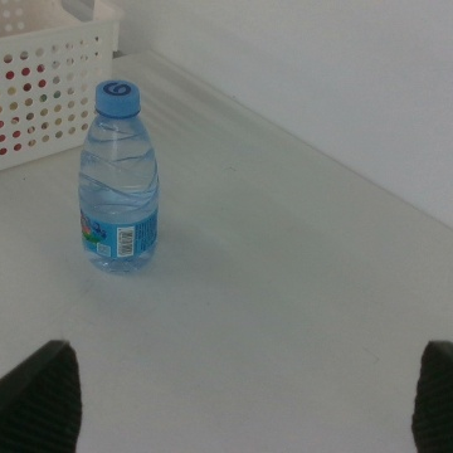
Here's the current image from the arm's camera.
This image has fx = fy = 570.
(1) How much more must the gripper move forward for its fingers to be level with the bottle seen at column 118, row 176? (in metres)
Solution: 0.314
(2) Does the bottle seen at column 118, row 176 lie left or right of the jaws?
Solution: left
